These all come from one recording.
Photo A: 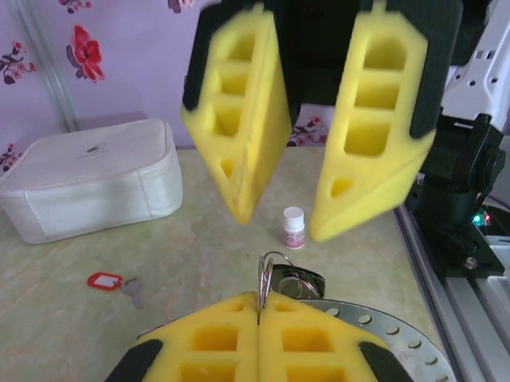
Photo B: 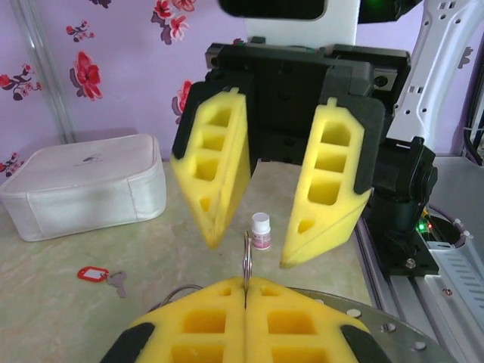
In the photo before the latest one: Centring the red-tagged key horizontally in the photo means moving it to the right.
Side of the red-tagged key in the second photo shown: left.
